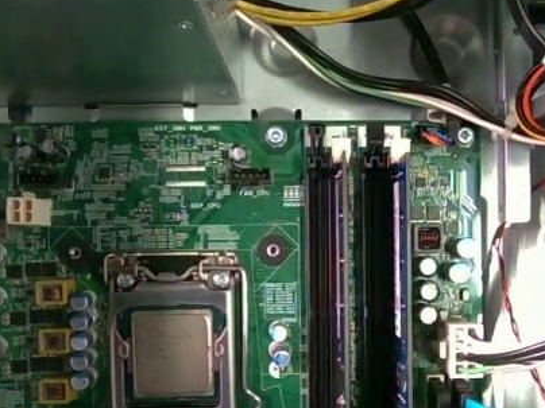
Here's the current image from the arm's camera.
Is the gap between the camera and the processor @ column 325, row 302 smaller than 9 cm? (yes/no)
No.
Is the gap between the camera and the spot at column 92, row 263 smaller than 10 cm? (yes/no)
No.
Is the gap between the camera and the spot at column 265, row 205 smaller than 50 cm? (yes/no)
Yes.
